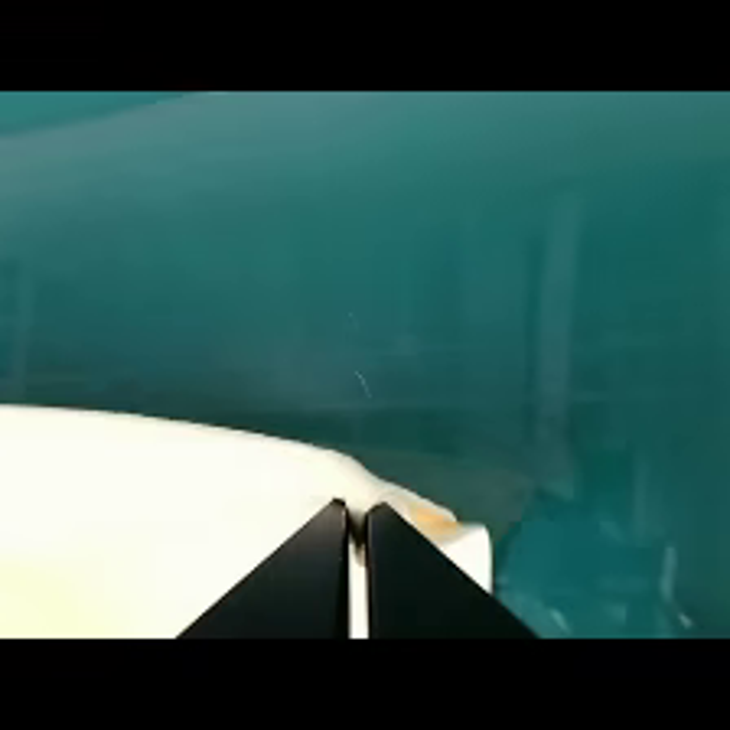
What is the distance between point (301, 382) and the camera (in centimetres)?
35.9

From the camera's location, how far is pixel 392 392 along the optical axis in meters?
0.345

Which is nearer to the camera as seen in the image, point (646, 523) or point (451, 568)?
point (451, 568)

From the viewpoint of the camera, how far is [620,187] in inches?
12.76

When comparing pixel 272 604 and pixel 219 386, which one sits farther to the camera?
pixel 219 386

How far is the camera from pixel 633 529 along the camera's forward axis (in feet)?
1.001

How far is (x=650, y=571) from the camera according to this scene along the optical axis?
301 mm

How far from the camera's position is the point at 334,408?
1.156 ft

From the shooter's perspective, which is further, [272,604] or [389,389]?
[389,389]

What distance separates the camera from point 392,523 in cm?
14.7

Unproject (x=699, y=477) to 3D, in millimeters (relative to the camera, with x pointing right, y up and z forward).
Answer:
(153, -29, 301)

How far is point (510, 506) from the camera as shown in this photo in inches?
12.61

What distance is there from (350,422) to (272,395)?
1.65 inches

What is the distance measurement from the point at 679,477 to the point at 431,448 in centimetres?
10.1

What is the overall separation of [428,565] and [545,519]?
20.5cm

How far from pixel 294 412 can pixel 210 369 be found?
2.02 inches

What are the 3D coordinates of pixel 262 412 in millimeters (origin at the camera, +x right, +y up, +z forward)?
(-27, -3, 364)

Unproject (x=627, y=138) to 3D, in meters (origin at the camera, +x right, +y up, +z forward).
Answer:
(0.135, 0.116, 0.326)

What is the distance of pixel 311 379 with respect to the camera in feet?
1.174

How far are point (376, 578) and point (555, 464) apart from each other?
0.211 metres

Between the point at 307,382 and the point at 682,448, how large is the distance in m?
0.165
